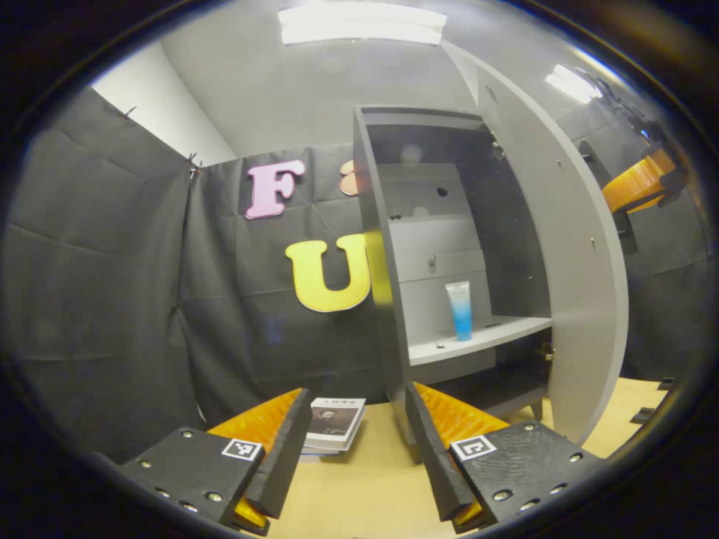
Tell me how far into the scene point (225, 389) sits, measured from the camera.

0.859 m.

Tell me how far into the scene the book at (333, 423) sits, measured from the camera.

0.537 m.

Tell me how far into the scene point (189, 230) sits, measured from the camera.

0.977 m.

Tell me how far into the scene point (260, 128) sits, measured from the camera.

2.281 m.

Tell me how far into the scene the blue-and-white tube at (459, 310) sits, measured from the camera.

0.488 m.

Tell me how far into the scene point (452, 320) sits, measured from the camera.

0.744 m.

